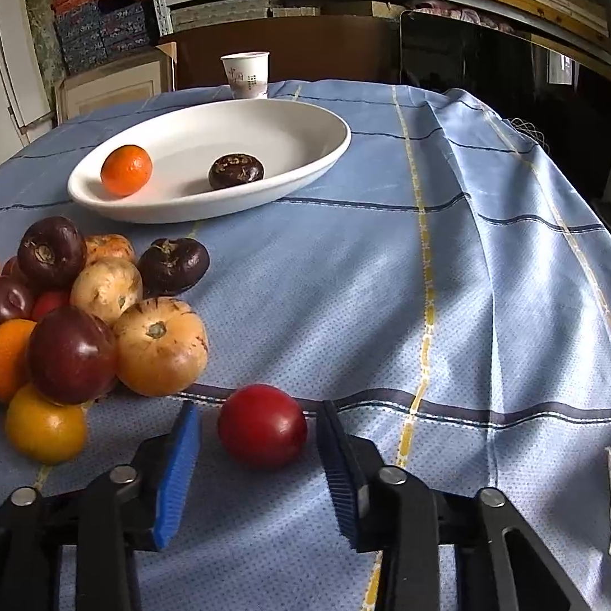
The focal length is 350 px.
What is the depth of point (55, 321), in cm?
11.1
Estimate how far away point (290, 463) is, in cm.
11.9
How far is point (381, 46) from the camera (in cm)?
87.8
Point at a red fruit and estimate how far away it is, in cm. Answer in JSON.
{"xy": [262, 425], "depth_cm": 11.4}
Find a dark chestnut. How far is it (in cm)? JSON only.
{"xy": [234, 169], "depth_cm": 23.1}
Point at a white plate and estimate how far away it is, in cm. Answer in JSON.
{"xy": [299, 141], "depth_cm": 30.7}
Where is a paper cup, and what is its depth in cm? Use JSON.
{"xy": [246, 68], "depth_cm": 40.4}
